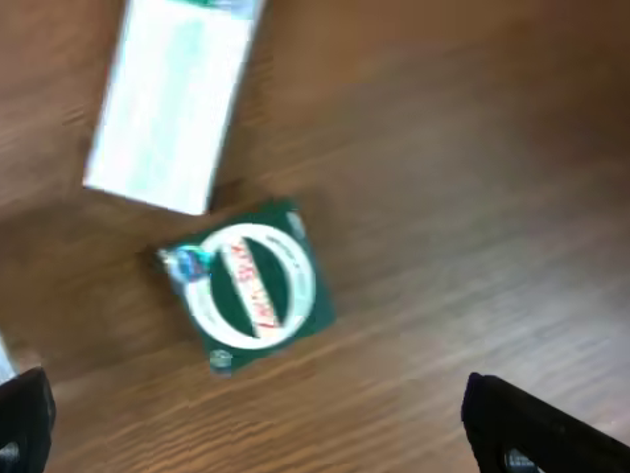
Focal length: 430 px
Answer this for the image: the surface at [511, 453] closer to the camera than the surface at [99, 430]?
=> Yep.
Answer this for the image: the surface at [415, 453] closer to the camera than the surface at [297, 264]?
=> Nope.
Can you measure the surface at [276, 286] to the green box @ [247, 287]? Use a full sentence.
=> A string stretched from the surface at [276, 286] to the green box @ [247, 287] would measure 1.3 centimetres.
